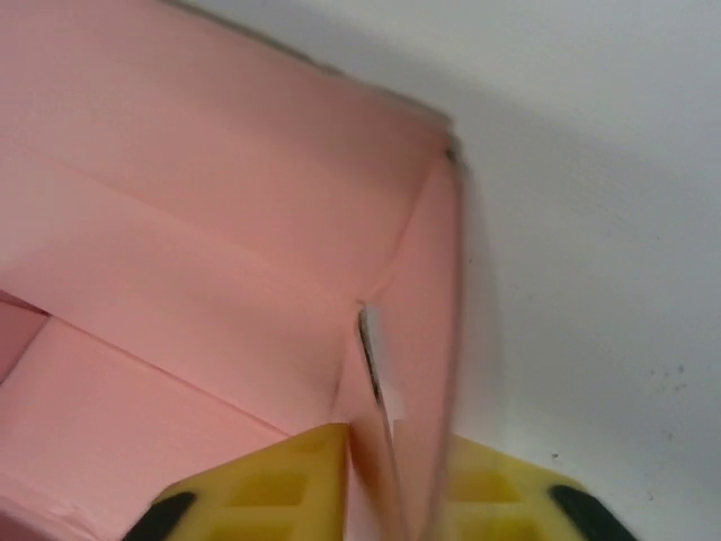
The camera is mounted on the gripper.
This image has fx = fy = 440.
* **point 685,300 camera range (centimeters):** 20.4
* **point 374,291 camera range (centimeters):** 19.6
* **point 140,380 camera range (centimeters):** 18.3
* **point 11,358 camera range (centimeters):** 18.4
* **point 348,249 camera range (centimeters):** 20.0
